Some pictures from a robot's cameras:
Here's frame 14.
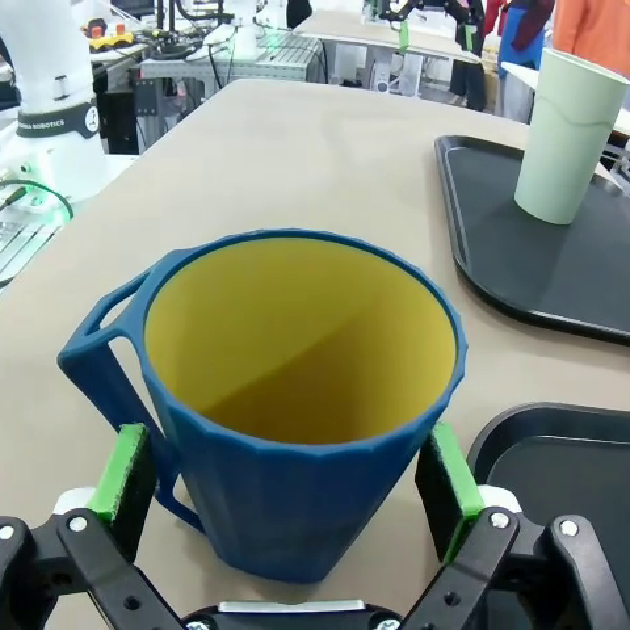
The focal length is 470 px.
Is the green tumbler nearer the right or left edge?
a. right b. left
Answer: a
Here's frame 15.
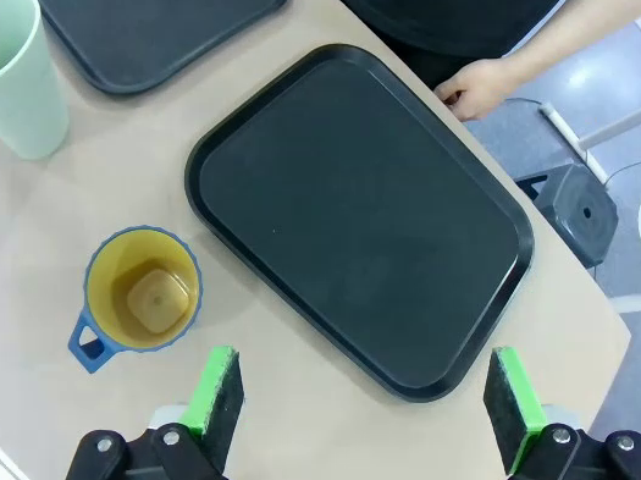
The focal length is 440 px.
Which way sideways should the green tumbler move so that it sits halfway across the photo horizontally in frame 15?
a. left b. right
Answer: b
